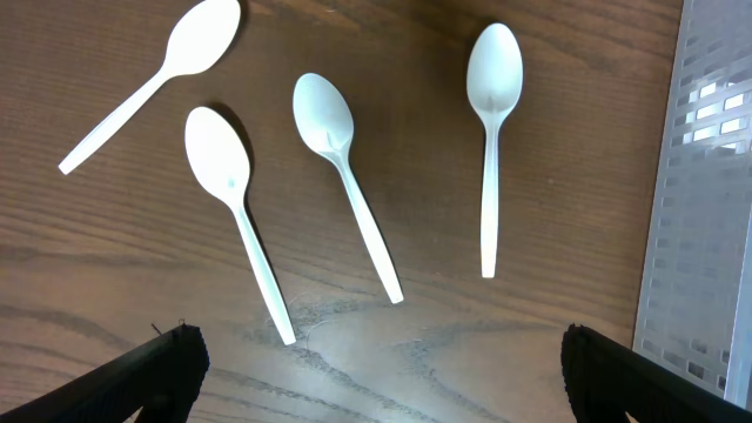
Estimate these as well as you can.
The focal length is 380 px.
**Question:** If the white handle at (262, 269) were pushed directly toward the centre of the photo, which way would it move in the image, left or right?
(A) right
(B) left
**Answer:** A

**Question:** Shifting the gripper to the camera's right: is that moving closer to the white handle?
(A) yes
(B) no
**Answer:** B

